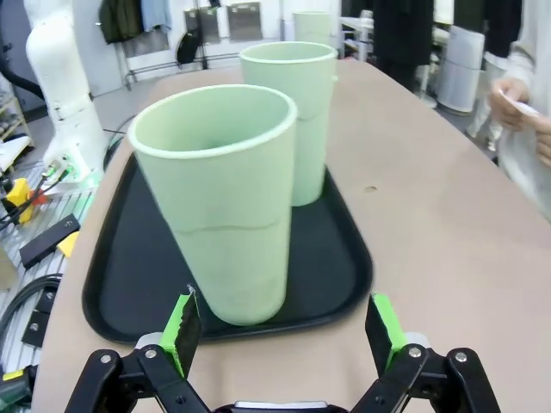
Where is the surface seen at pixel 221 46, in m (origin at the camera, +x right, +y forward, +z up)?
(-0.699, 3.429, 2.089)

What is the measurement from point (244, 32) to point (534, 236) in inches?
154.62

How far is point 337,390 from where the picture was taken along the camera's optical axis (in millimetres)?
193

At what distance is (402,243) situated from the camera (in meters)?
0.293

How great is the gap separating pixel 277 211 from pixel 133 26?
3868 millimetres

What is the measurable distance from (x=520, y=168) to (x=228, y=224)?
0.575 m

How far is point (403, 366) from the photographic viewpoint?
83 mm

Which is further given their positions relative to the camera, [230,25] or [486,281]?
[230,25]

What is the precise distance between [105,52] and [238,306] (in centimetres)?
412.8

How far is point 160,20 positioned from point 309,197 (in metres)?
3.622

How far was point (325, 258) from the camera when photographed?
27.6cm

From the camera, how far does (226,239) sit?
0.513ft

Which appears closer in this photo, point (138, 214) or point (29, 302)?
point (138, 214)

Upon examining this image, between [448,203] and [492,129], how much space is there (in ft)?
7.941

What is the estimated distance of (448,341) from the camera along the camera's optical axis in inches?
8.33

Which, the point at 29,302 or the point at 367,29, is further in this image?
the point at 367,29

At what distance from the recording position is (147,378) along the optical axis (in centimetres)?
8.4

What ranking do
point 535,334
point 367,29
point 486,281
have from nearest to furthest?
point 535,334
point 486,281
point 367,29

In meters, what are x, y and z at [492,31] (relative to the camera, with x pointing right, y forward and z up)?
(1.650, 1.682, 1.413)

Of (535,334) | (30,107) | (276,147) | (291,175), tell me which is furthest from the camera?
(30,107)

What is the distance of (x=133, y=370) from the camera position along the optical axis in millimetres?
87

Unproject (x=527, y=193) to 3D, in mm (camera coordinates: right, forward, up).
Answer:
(452, 438, 40)

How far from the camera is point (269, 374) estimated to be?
0.671 ft
